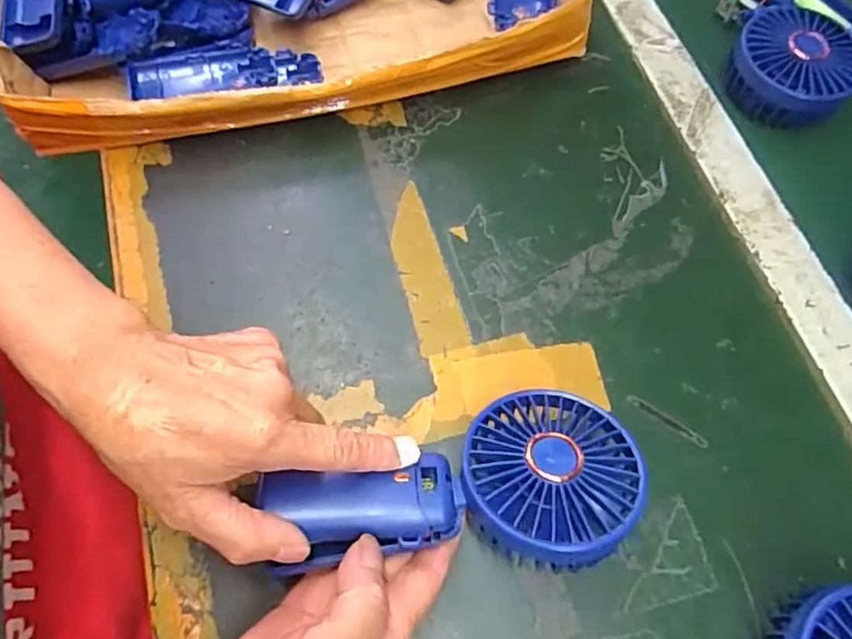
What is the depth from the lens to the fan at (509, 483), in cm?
29.6
